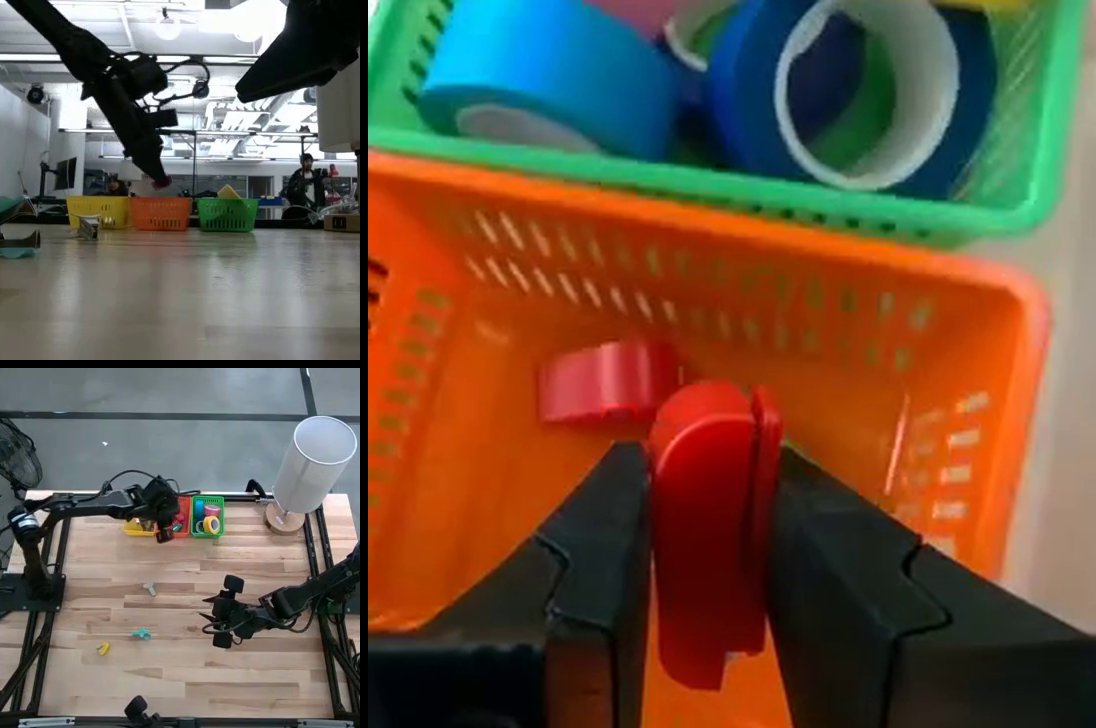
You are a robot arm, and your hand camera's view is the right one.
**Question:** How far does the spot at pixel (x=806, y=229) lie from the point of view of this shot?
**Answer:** 14 centimeters.

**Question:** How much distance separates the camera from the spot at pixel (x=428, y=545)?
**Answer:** 19 centimeters.

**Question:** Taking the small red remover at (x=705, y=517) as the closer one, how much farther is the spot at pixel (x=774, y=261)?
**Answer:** 6 centimeters.

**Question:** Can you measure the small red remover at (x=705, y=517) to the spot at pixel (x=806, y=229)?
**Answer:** 7 centimeters.

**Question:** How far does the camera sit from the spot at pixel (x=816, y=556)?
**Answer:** 8 centimeters.

